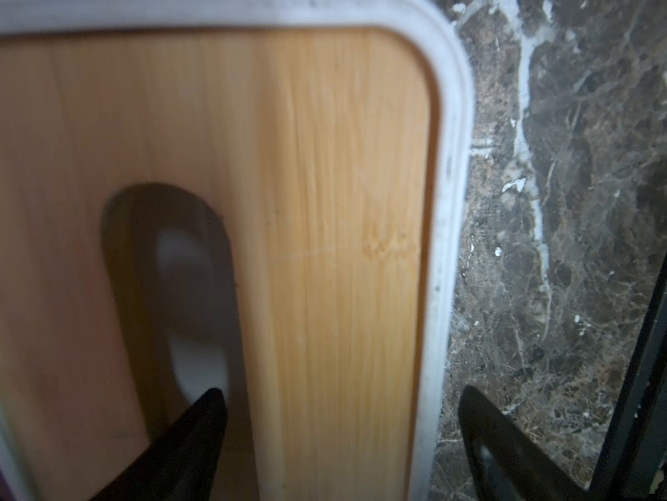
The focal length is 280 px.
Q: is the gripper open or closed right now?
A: it's open, with a clear gap between the two fingers.
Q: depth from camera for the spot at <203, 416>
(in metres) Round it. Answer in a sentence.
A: The depth of the spot at <203, 416> is 0.08 metres.
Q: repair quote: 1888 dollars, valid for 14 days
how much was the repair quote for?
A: 1888 dollars
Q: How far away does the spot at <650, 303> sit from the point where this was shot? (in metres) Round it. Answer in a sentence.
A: The estimated depth of the spot at <650, 303> from the camera is 0.18 metres.
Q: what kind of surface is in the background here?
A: it's a dark grey-brown marble-look surface with white veins.
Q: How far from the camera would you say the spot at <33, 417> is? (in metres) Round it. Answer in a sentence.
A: The distance between the lens and the spot at <33, 417> is 0.08 metres.
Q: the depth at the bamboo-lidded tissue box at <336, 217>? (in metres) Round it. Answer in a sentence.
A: Looking through the camera, the bamboo-lidded tissue box at <336, 217> is about 0.06 metres away.
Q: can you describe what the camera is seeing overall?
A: a close-up of a light wooden panel with a rounded slot cut in it, set inside a pale rim with rounded corners. it's against a dark stone-patterned surface with white streaks, and two dark gripper fingers poke in from the bottom.
